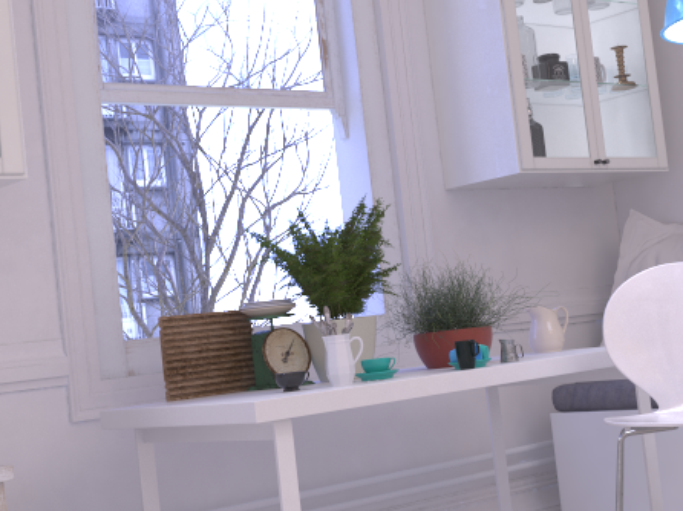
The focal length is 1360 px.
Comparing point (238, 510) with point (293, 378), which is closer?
point (293, 378)

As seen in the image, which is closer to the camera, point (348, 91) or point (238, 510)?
point (238, 510)

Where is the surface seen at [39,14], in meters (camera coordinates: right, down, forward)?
(-0.88, -0.70, 4.03)

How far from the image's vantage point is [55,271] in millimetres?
3979

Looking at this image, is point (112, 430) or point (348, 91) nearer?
point (112, 430)

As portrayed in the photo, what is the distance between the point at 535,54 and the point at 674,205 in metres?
0.98

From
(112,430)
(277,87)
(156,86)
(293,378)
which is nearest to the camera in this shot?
(293,378)

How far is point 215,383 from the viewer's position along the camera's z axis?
12.8ft

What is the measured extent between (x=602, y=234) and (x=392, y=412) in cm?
133

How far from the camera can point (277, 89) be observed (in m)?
4.72

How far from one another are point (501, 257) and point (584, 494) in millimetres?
937

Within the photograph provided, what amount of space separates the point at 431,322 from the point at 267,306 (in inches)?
19.9

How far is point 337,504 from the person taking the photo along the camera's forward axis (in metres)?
4.42

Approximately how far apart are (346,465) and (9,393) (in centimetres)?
120

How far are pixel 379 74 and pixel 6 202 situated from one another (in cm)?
152

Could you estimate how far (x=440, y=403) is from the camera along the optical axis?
482 cm

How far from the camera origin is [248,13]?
4.69 metres

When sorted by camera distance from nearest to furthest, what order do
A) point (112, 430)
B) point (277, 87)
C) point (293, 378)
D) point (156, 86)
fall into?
point (293, 378) < point (112, 430) < point (156, 86) < point (277, 87)

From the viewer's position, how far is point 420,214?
15.9 feet

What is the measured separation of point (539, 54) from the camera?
15.6ft

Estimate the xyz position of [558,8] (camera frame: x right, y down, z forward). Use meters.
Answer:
(0.78, -0.89, 4.85)

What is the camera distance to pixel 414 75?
193 inches

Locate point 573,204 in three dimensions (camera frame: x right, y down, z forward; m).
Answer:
(0.93, -0.20, 5.37)
